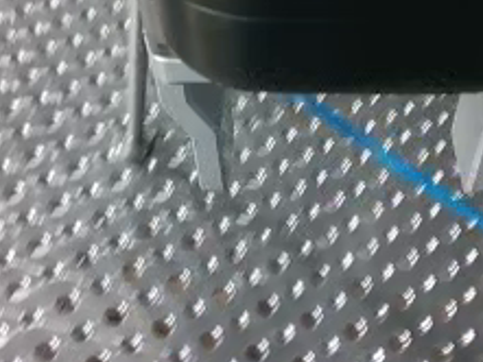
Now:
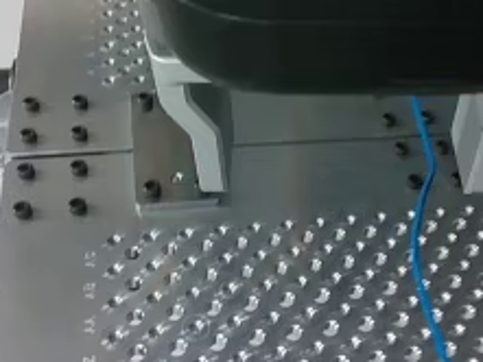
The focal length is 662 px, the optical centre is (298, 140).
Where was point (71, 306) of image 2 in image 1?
out of view
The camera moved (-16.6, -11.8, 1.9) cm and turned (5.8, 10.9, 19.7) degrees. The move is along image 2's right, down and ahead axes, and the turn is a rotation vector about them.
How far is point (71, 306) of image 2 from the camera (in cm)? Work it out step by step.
Same point in image 1: out of view, so can't triangulate
Depth ≈ 34.4 cm
